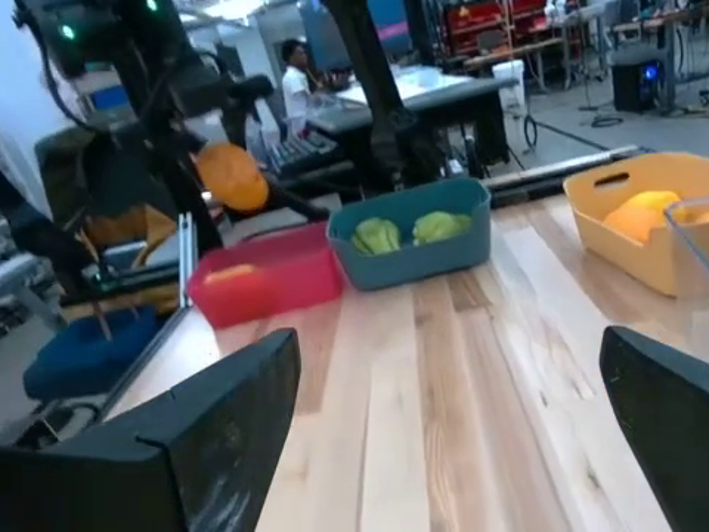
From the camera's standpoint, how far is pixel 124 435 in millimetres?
64

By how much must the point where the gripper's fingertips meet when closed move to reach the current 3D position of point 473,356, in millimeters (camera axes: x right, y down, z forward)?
(84, 61, 311)

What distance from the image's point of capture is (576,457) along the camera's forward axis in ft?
0.96

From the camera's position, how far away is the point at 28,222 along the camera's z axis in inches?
30.70

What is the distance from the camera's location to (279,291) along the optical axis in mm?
598

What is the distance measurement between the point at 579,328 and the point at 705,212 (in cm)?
13.8

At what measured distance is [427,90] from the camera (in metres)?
1.13

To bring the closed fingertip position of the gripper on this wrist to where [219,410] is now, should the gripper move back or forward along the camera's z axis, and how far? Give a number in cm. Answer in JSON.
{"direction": "back", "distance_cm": 3.4}

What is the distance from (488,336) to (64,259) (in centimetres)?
72.0

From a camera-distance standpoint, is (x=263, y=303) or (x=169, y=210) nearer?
(x=263, y=303)

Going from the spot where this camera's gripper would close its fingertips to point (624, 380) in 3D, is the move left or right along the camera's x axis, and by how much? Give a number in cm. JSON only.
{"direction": "right", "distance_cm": 3.2}

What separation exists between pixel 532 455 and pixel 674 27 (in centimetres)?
534.1

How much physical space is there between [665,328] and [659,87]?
5.10 metres

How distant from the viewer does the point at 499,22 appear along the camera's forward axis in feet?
16.63

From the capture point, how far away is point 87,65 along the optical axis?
52.1cm

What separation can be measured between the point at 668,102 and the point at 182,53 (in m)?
5.02

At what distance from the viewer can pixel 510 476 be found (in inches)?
11.61

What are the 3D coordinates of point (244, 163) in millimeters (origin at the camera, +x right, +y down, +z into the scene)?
(-128, -121, 589)

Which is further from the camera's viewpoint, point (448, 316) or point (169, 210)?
point (169, 210)

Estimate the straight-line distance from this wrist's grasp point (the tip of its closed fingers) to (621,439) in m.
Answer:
0.26

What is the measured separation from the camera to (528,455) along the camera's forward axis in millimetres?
305

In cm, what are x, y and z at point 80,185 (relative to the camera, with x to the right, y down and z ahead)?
(-81.4, -24.1, 153.4)

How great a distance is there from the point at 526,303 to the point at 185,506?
452 mm

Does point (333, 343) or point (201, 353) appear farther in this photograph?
point (201, 353)

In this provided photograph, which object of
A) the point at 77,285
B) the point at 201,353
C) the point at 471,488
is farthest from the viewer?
the point at 77,285

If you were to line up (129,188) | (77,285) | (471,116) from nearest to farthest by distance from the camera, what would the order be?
(77,285) < (471,116) < (129,188)

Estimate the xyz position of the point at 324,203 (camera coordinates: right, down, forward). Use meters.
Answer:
(-0.062, -0.136, 1.063)
